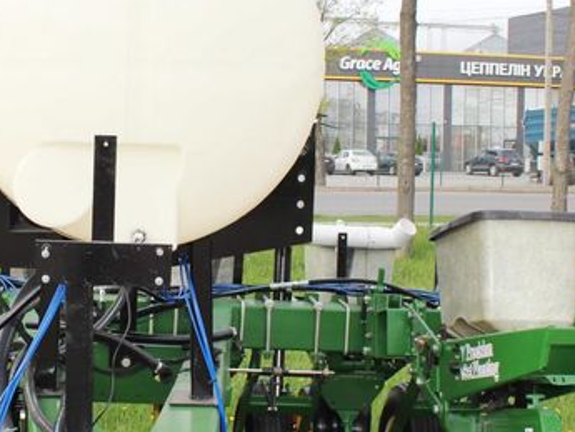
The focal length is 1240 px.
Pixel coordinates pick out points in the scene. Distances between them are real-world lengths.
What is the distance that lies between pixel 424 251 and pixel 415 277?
53.8 inches

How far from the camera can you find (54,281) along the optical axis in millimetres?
2631

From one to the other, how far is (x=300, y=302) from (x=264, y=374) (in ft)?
1.31

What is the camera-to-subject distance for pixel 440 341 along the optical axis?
4.41m

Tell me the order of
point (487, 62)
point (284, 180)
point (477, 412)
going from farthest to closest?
point (487, 62) > point (477, 412) > point (284, 180)

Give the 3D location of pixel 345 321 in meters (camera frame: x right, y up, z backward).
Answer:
(0.23, -0.42, -5.03)

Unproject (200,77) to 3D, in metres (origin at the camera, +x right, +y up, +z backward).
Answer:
(-0.19, 0.30, -2.73)

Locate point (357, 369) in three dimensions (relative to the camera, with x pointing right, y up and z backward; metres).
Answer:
(0.29, -0.65, -5.35)

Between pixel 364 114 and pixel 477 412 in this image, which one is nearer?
pixel 477 412

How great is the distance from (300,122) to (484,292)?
1451mm

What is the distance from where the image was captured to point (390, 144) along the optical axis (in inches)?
1969

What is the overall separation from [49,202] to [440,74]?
4856 cm

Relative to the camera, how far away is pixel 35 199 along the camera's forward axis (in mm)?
2704

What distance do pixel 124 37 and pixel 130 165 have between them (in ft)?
0.91

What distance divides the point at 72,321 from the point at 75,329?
21 millimetres

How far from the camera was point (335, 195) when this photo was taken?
25272mm

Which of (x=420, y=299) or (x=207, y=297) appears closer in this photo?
(x=207, y=297)

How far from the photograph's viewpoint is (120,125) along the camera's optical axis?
2683 millimetres

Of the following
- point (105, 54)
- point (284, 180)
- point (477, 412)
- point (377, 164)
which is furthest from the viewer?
point (377, 164)

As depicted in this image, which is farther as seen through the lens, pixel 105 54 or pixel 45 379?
pixel 45 379

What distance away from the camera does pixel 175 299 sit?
389 centimetres

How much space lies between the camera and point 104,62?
268 centimetres

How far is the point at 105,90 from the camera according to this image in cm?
268
